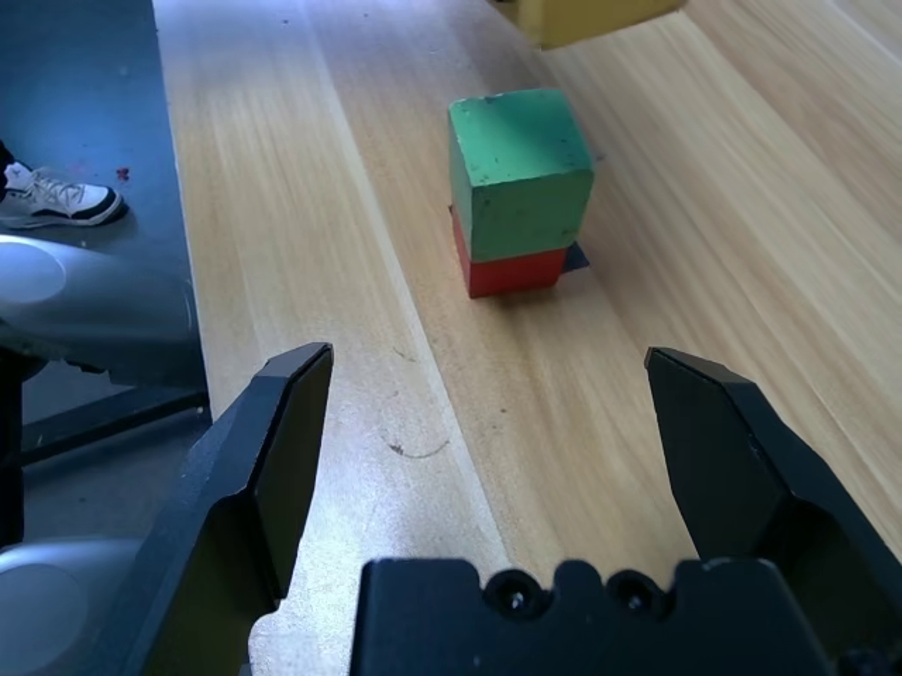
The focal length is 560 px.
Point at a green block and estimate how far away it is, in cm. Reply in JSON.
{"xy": [522, 161], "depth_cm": 17.3}
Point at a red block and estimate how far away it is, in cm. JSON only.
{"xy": [537, 271], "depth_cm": 23.0}
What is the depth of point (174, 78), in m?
0.317
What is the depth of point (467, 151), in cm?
17.6
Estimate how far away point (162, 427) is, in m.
1.005
